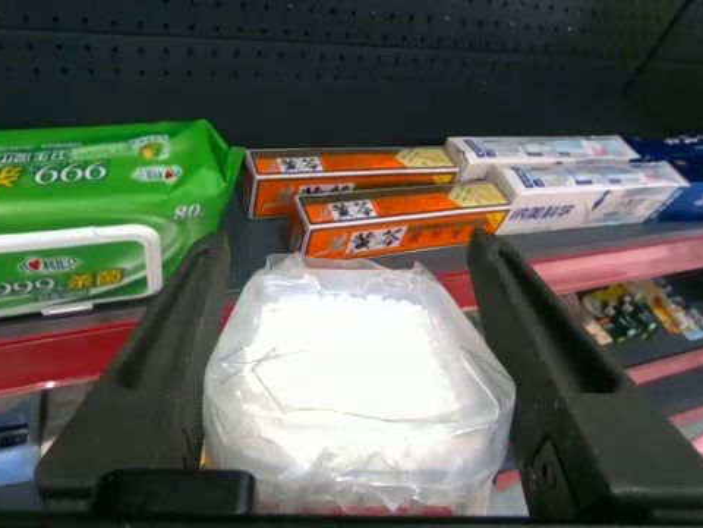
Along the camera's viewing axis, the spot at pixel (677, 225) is twenty-one inches out.
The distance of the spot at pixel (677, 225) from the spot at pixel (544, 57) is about eleven inches.
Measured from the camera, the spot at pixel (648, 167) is twenty inches away.
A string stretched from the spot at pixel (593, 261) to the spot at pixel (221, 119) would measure fifteen inches.
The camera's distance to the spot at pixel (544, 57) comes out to twenty-seven inches.
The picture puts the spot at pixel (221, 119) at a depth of nineteen inches.
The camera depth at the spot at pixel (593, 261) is nineteen inches.
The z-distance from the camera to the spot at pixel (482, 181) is seventeen inches.
